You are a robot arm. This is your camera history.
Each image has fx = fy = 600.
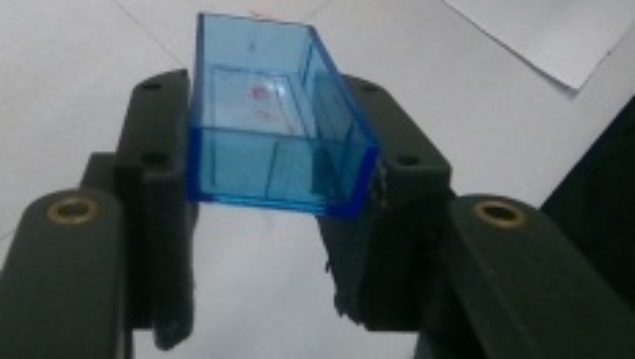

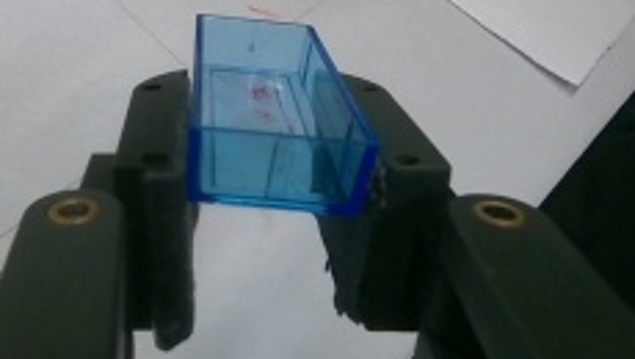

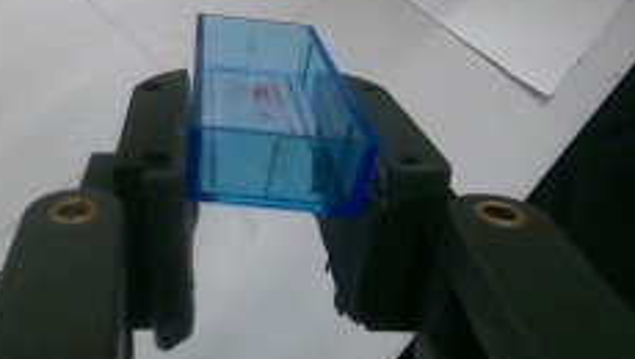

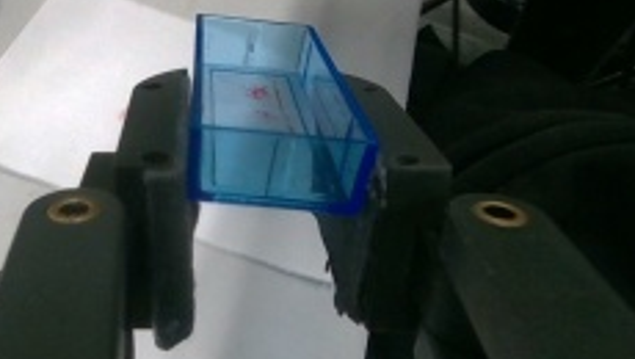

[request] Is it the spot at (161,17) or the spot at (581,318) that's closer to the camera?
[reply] the spot at (581,318)
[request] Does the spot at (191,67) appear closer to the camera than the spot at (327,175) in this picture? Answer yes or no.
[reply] no
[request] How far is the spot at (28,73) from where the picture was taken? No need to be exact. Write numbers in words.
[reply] twenty-two centimetres
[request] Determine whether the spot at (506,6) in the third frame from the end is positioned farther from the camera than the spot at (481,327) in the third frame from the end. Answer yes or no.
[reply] yes
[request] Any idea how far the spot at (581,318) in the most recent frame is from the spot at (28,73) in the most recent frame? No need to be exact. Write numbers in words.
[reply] twenty-two centimetres
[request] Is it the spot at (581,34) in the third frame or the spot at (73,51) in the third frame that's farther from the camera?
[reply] the spot at (581,34) in the third frame
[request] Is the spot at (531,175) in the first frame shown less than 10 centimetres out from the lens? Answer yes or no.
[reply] no
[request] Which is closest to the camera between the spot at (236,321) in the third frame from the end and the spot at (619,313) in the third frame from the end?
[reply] the spot at (619,313) in the third frame from the end
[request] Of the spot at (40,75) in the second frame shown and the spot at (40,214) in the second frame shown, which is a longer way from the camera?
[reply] the spot at (40,75) in the second frame shown
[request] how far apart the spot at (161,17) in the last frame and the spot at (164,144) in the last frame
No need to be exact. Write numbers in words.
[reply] twenty centimetres
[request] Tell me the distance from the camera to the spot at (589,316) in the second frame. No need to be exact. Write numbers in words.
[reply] seven centimetres
